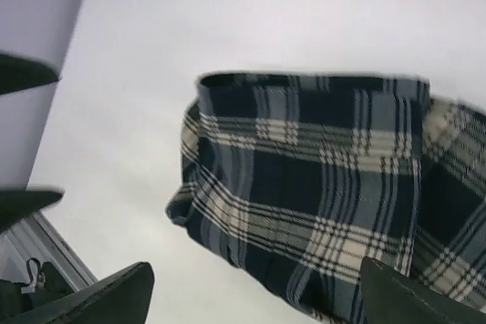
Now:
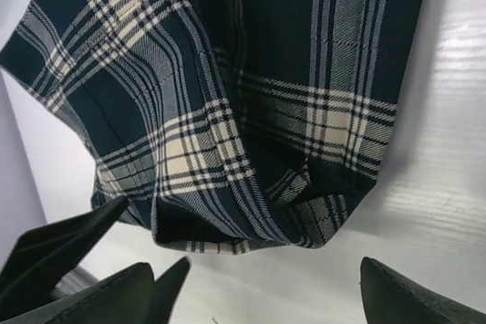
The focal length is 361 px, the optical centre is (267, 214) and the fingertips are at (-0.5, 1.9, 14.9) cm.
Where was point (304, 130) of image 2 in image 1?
[423, 269]
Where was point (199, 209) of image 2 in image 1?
[342, 294]
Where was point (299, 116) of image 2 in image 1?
[426, 260]
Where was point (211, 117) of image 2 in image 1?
[402, 249]
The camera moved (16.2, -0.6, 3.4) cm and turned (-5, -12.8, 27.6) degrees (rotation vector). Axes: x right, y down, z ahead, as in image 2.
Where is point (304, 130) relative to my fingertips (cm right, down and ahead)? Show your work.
Same point in image 1: (423, 269)
Lens distortion: small
Without the rotation = (423, 269) rotated by (5, 12.8, -27.6) degrees = (529, 134)
Disparity in x = 529 - 304 = 225 px
Pixels from centre = 529 - 267 = 262 px
Depth = (focal length * move right - pixels from centre * move ahead) / disparity = (361 * 16.2 - 262 * 3.4) / 225 = (5848.2 - 890.8) / 225 = 4957.4 / 225 = 22.0 cm
Right of the camera = (x - centre x) * depth / focal length = (304 - 267) * 22.0 / 361 = 2.3 cm
Down from the camera = (y - centre y) * depth / focal length = (130 - 214) * 22.0 / 361 = -5.1 cm
From the fingertips = (right, down, depth) - fingertips = (2.3, -5.1, 22.0) - (-0.5, 1.9, 14.9) = (2.8, -7.0, 7.1) cm
Between the fingers? no
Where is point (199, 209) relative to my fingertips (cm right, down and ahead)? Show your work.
Same point in image 1: (342, 294)
Lens distortion: small
Without the rotation = (342, 294) rotated by (5, 12.8, -27.6) degrees = (451, 201)
Disparity in x = 451 - 199 = 252 px
Pixels from centre = 451 - 267 = 184 px
Depth = (focal length * move right - pixels from centre * move ahead) / disparity = (361 * 16.2 - 184 * 3.4) / 252 = (5848.2 - 625.6) / 252 = 5222.6 / 252 = 20.7 cm
Right of the camera = (x - centre x) * depth / focal length = (199 - 267) * 20.7 / 361 = -3.9 cm
Down from the camera = (y - centre y) * depth / focal length = (209 - 214) * 20.7 / 361 = -0.3 cm
From the fingertips = (right, down, depth) - fingertips = (-3.9, -0.3, 20.7) - (-0.5, 1.9, 14.9) = (-3.4, -2.2, 5.8) cm
Between the fingers? no
